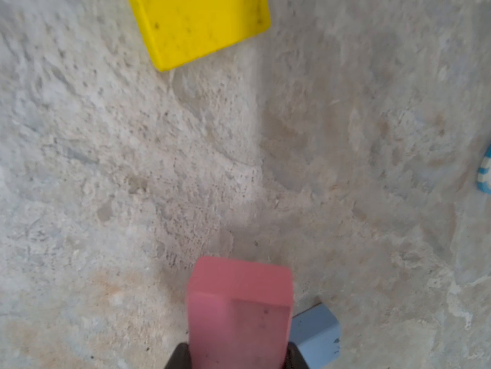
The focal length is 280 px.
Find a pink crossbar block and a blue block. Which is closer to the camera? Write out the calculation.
Pink crossbar block: at (240, 298), depth: about 7.3 cm
Blue block: at (314, 335), depth: about 13.9 cm
Comparison: 7.3 < 13.9
Closer to the camera: pink crossbar block
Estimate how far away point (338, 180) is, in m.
0.12
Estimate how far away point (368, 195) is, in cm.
13.3
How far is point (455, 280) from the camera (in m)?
0.20
